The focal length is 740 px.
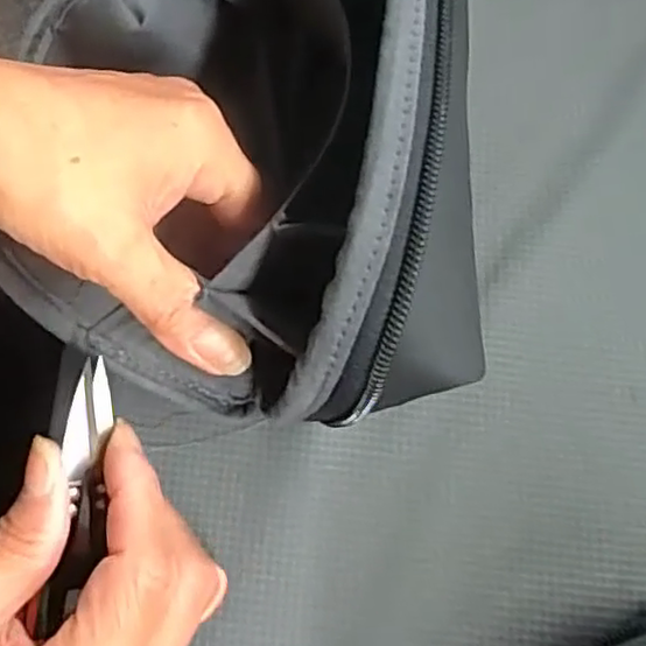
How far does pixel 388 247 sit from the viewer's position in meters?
0.177

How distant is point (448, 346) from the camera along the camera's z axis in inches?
7.36

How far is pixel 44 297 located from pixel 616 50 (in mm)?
274

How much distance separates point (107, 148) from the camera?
0.181 metres

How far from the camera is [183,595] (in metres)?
0.198

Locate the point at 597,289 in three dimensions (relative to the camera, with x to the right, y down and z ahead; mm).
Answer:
(105, -17, 323)

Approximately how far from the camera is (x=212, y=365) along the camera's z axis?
0.213m

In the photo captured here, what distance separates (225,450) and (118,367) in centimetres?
8.3

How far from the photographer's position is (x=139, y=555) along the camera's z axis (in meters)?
0.187

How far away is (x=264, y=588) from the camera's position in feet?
0.930

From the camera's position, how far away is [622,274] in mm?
328

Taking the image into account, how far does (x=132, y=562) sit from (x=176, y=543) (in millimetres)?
16

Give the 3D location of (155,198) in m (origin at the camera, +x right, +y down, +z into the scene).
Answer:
(-0.046, -0.034, 0.194)

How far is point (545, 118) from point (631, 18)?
0.223ft

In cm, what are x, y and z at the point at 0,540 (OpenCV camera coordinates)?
(-8.7, 5.7, 19.6)

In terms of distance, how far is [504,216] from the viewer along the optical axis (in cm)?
31.7

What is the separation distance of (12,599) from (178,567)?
0.044 meters
